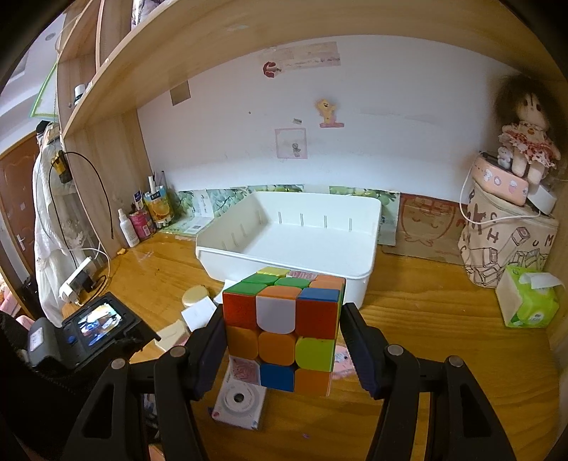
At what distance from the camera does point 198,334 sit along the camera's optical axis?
8.3 centimetres

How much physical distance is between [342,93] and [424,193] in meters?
0.26

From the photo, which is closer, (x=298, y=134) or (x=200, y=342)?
(x=200, y=342)

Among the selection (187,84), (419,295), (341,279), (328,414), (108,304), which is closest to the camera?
(341,279)

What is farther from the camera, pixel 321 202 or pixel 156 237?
pixel 156 237

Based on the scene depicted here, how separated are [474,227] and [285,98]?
1.485 ft

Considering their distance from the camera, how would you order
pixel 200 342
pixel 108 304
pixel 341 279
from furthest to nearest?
pixel 108 304
pixel 341 279
pixel 200 342

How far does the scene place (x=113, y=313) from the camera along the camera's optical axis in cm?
14.7

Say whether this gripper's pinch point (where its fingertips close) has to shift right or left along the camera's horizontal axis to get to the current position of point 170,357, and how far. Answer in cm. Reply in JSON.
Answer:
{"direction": "left", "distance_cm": 4.4}

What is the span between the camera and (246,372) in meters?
0.10

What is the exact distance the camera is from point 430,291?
12.32 inches

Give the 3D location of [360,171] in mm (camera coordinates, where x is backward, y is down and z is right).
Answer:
(-418, -165, 152)

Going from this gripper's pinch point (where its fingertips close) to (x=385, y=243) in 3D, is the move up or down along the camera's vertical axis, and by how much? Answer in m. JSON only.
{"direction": "up", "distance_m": 0.052}

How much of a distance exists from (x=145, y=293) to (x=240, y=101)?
48.9 centimetres

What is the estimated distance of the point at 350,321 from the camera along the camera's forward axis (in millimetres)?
95

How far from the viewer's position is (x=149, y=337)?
5.89 inches

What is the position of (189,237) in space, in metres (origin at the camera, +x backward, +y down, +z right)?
(-0.583, -0.037, -0.281)

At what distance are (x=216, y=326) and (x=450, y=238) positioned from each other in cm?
51.6

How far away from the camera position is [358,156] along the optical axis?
401mm

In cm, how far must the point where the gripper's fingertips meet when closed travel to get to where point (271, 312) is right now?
3.8

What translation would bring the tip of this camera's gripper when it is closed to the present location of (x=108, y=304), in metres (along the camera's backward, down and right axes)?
(-0.031, 0.017, -0.181)

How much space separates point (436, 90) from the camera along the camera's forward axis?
25.1cm

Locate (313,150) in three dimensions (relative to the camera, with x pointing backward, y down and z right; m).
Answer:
(-0.432, -0.214, 0.056)

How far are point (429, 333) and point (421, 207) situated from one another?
27.2 centimetres

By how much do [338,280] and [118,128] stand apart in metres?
0.80

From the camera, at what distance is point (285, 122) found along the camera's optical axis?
416 mm

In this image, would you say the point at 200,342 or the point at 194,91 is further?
the point at 194,91
